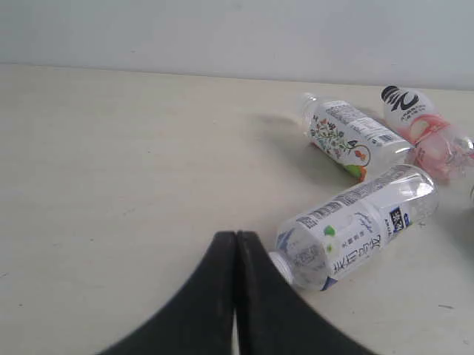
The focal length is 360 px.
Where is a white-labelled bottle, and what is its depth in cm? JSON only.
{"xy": [323, 243], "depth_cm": 28.7}
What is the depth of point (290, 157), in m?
0.487
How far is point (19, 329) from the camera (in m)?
0.261
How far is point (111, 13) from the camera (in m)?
0.589
